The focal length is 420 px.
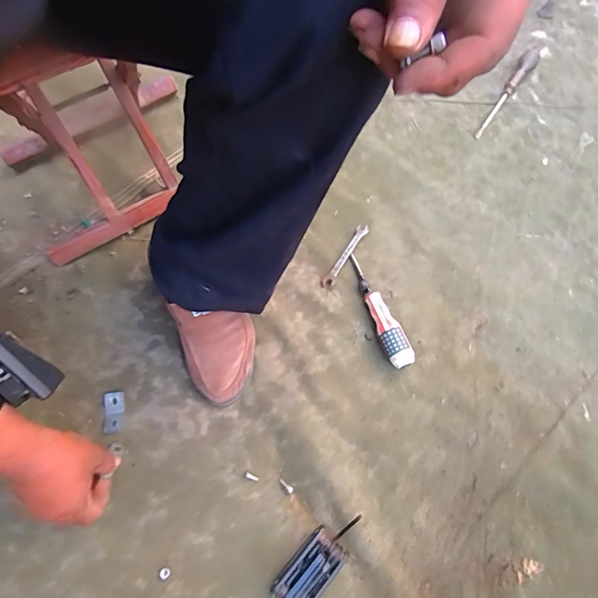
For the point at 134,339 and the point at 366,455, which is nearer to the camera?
the point at 366,455

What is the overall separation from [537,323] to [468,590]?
0.35m

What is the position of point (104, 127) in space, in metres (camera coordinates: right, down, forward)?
(-0.351, -0.310, 0.765)

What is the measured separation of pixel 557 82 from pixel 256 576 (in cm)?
94.0

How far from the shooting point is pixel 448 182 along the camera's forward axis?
27.84 inches

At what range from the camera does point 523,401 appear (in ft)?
1.84

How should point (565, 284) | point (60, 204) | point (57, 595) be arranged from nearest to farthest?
point (57, 595) < point (565, 284) < point (60, 204)

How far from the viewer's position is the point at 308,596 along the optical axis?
466 mm

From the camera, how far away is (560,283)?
62.7 cm

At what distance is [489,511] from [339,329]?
0.947ft

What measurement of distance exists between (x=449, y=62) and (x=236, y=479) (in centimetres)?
49.5

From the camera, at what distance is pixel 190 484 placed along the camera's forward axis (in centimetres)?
53.0

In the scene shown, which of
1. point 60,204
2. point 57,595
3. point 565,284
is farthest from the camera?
point 60,204

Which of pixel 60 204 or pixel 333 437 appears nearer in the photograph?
pixel 333 437

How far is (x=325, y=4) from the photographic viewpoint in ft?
0.74

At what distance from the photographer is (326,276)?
636 mm

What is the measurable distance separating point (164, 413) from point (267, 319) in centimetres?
18.7

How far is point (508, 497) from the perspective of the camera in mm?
514

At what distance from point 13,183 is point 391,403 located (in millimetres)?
704

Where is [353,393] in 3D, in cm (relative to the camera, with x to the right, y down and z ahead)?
(7.2, 12.6, 56.3)

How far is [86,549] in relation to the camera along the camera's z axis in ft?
1.63

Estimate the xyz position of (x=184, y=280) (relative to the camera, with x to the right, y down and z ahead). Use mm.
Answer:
(-132, -22, 490)

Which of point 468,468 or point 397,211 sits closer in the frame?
point 468,468
